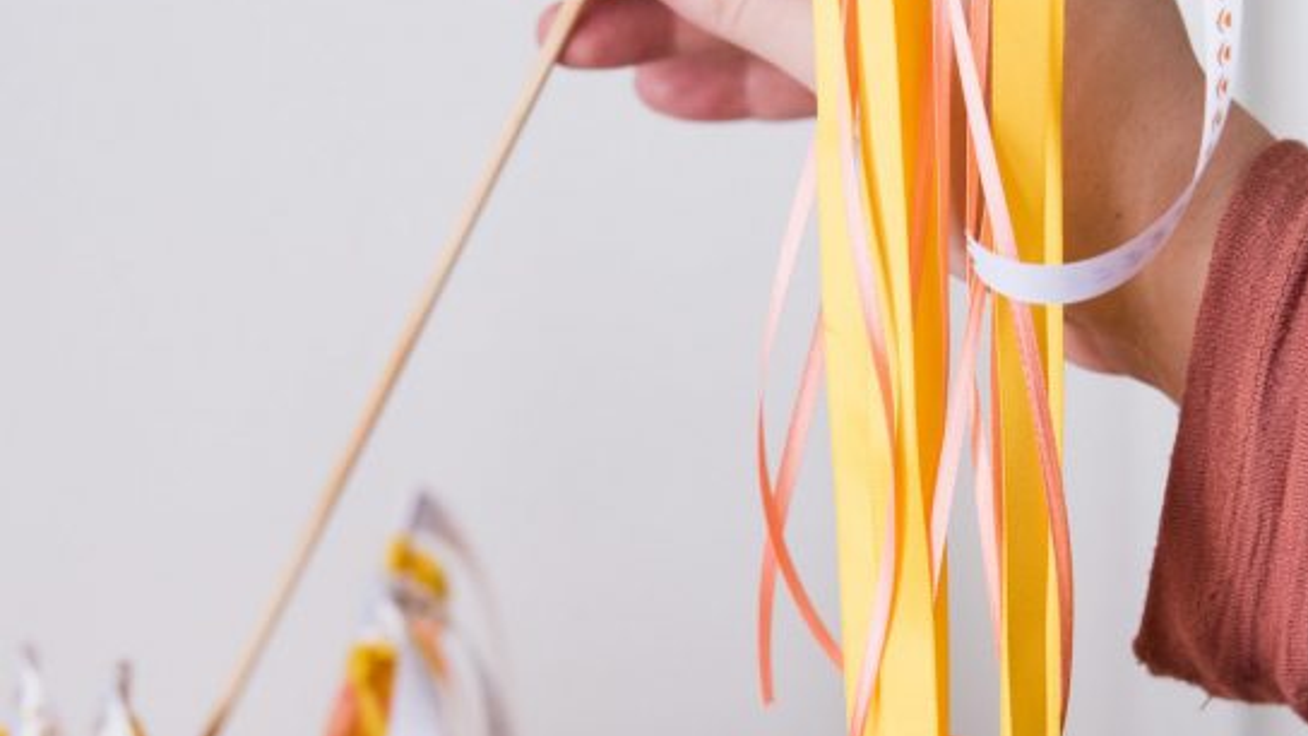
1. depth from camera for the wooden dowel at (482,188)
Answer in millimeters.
Approximately 685 millimeters.
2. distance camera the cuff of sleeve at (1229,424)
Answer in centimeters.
Close to 66.3 centimeters.
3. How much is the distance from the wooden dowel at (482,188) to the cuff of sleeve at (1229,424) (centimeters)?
Around 16.2 centimeters.
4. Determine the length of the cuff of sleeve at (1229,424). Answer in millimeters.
I'd put the cuff of sleeve at (1229,424) at 112 millimeters.
